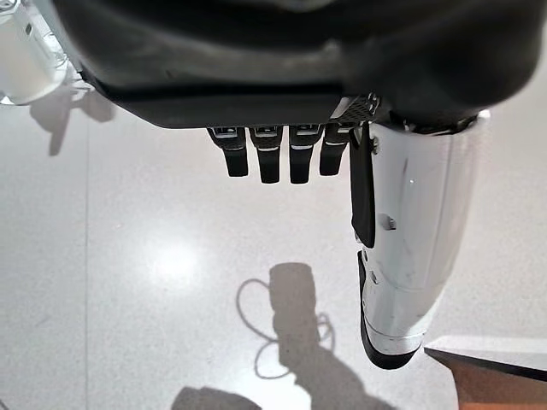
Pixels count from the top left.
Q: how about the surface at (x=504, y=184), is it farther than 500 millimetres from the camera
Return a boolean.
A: true
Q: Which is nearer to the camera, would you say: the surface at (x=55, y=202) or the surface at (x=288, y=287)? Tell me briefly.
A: Should be the surface at (x=288, y=287).
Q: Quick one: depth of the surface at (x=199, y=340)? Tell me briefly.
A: The depth is 478 millimetres.
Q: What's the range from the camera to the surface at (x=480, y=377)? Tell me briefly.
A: I'd estimate 433 millimetres.
